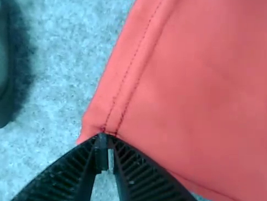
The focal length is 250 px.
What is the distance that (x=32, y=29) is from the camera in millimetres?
119

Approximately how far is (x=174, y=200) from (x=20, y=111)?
0.08 meters

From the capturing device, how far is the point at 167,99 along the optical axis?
4.91 inches

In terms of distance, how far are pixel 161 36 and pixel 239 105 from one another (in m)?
0.05

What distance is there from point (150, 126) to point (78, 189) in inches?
1.99

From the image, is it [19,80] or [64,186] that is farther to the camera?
[19,80]

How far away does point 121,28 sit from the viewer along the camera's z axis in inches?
4.90

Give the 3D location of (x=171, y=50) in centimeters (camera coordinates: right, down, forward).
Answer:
(1.8, -2.4, 12.2)

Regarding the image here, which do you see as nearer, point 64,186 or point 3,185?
point 64,186

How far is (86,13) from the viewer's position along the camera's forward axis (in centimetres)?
12.1

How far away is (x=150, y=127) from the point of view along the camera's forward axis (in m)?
0.13

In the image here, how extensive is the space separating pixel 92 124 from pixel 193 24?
6.9 centimetres

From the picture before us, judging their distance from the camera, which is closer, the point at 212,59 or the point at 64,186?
the point at 64,186

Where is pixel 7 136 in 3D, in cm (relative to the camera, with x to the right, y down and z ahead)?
(-6.3, 1.8, 12.2)

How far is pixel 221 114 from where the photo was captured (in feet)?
0.42

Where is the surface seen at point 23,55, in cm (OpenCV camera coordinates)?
(-5.3, -2.2, 11.9)

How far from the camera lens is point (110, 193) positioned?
133mm

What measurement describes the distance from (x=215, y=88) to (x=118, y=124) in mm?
51

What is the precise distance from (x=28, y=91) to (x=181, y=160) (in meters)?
0.08

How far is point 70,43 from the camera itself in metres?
0.12

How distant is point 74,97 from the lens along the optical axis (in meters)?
0.12
